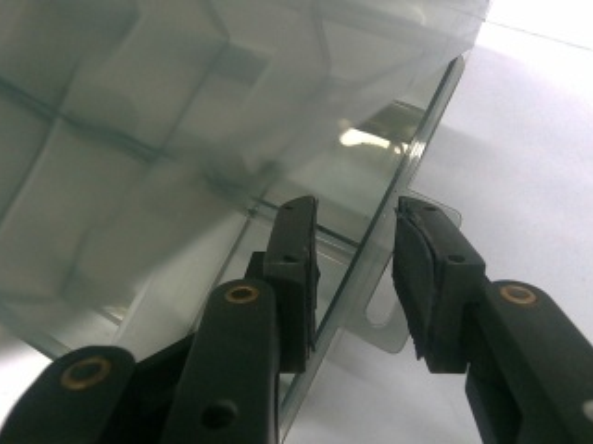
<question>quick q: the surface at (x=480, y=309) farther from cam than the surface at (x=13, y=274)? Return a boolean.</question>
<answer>False</answer>
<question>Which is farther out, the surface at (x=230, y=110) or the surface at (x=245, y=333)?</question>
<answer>surface at (x=230, y=110)</answer>
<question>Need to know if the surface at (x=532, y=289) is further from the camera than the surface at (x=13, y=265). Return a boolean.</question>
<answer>False</answer>
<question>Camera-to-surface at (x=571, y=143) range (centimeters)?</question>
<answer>13.3</answer>
